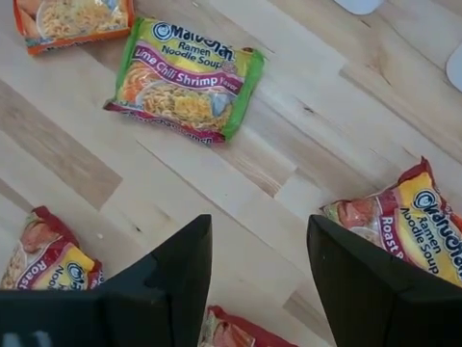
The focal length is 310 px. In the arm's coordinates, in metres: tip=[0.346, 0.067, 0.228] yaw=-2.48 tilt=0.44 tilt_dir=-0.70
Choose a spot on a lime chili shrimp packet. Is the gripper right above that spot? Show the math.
Lime chili shrimp packet: pixel (185, 82)
Where the gripper would land: (261, 206)
Gap right in the image ≈ -0.080 m
Gap up in the image ≈ 0.130 m
Image right, in the arm's axes = (cos(yaw), sin(yaw)) = (cos(-2.48), sin(-2.48)) = (-0.789, -0.614)
Image up, in the arm's axes = (-sin(yaw), cos(yaw)) = (0.614, -0.789)
Move = gap right × image right + gap up × image up = -0.080 × (-0.789, -0.614) + 0.130 × (0.614, -0.789) = (0.143, -0.053) m
Goal = tip + move = (0.346, 0.067) + (0.143, -0.053) = (0.489, 0.014) m
Length of the move = √(0.143² + (-0.053)²) = 0.153 m
Lined up (within 0.02 m)? 0.153 ≥ 0.02, so no
